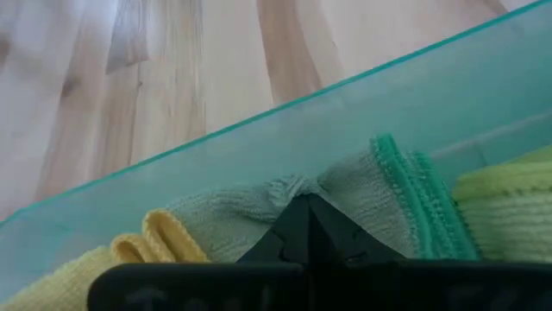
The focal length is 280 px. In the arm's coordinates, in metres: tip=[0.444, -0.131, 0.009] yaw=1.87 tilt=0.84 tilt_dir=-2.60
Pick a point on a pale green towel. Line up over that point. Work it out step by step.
Pale green towel: at (290, 185)
Where the gripper would land: (311, 216)
Offset right in the picture: about -0.005 m
Offset up in the picture: about 0.008 m
Picture right, in the arm's axes = (cos(yaw), sin(yaw)) = (cos(1.87), sin(1.87)) = (-0.295, 0.956)
Picture up, in the arm's axes = (-sin(yaw), cos(yaw)) = (-0.956, -0.295)
Move = offset right * picture right + offset up * picture up = -0.005 * (-0.295, 0.956) + 0.008 * (-0.956, -0.295) = (-0.006, -0.007) m
Goal = tip + move = (0.444, -0.131) + (-0.006, -0.007) = (0.438, -0.138) m
Distance to move = sqrt((-0.006)^2 + (-0.007)^2) = 0.009 m
Lined up before the move (within 0.02 m)? 0.009 < 0.02, so yes
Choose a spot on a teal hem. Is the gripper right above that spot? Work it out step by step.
Teal hem: at (408, 193)
Where the gripper would land: (311, 216)
Offset right in the picture: about 0.039 m
Offset up in the picture: about 0.003 m
Picture right, in the arm's axes = (cos(yaw), sin(yaw)) = (cos(1.87), sin(1.87)) = (-0.295, 0.956)
Picture up, in the arm's axes = (-sin(yaw), cos(yaw)) = (-0.956, -0.295)
Move = offset right * picture right + offset up * picture up = 0.039 * (-0.295, 0.956) + 0.003 * (-0.956, -0.295) = (-0.014, 0.036) m
Goal = tip + move = (0.444, -0.131) + (-0.014, 0.036) = (0.430, -0.095) m
Distance to move = sqrt((-0.014)^2 + 0.036^2) = 0.039 m
Lined up (within 0.02 m)? 0.039 >= 0.02, so no
